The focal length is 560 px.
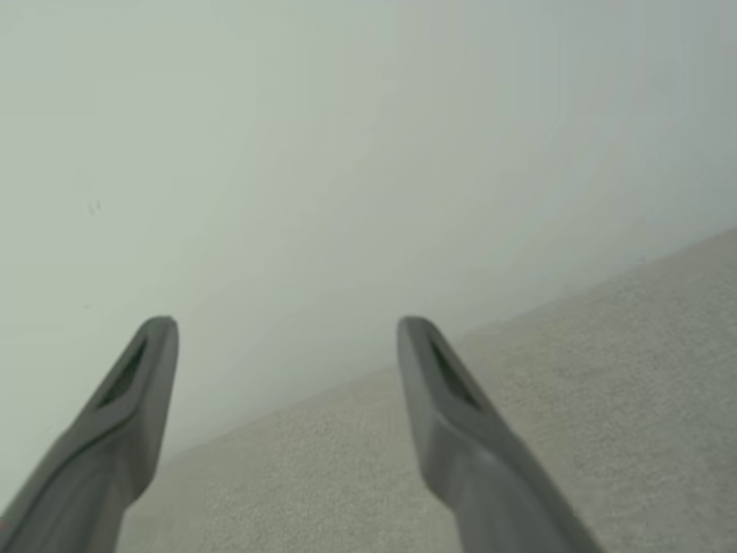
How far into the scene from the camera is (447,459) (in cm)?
8.2

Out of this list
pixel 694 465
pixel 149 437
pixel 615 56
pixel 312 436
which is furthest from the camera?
pixel 615 56

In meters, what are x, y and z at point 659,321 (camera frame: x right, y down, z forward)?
(0.175, 0.028, 0.367)

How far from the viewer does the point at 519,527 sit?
6.9cm

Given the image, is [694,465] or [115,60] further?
[115,60]

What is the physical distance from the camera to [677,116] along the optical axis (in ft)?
1.795

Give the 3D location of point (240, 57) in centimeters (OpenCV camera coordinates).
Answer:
(-12.4, -21.2, 53.4)

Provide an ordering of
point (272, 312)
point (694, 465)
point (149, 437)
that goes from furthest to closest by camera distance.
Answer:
point (272, 312), point (694, 465), point (149, 437)

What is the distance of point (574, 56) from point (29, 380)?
75.6 centimetres

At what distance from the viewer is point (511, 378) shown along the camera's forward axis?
0.384 m

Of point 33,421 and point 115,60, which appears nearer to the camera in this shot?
point 115,60

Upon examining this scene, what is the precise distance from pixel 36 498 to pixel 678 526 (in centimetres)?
25.9

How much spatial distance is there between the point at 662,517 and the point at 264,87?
18.52 inches

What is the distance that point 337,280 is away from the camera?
62.5 cm

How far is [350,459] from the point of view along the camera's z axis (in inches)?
15.10

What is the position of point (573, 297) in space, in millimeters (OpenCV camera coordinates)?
(150, 16, 442)

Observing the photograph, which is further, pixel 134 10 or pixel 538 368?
pixel 134 10

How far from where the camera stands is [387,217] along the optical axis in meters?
0.594

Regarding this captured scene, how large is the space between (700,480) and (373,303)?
1.330ft

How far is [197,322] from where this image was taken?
0.655 m

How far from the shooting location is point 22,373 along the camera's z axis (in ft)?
2.315

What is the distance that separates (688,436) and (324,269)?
0.402 meters

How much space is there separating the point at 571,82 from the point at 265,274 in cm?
35.3
